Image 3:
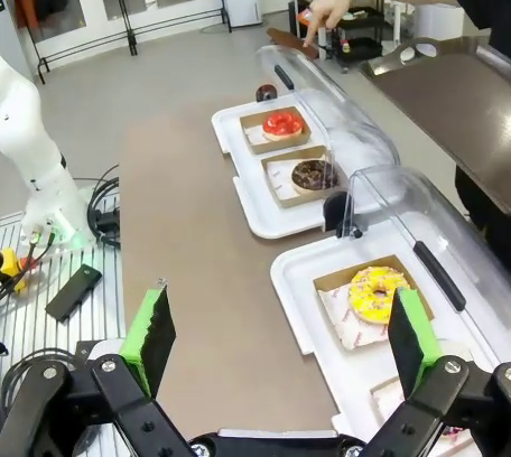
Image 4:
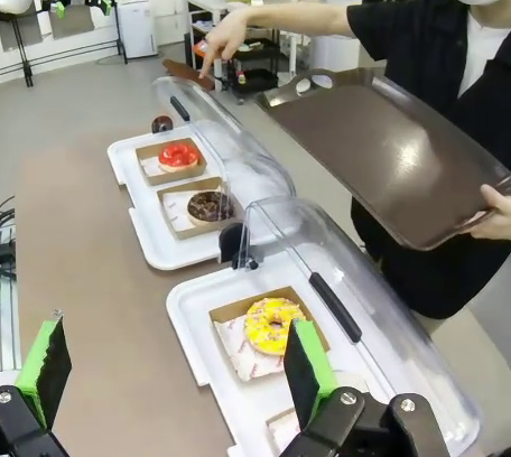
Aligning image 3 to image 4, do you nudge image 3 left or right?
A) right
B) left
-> B
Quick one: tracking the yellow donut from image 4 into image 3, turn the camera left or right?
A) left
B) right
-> B
